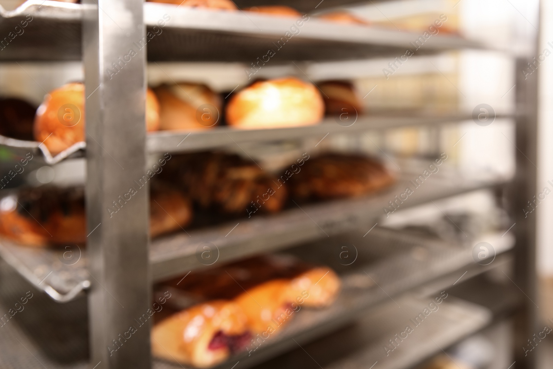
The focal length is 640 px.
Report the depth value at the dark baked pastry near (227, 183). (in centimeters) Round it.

92

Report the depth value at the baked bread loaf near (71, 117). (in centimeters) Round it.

70

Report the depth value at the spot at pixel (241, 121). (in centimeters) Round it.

83

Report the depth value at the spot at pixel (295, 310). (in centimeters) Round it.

86

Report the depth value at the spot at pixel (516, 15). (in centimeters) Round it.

104

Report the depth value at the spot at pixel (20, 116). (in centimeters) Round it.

85

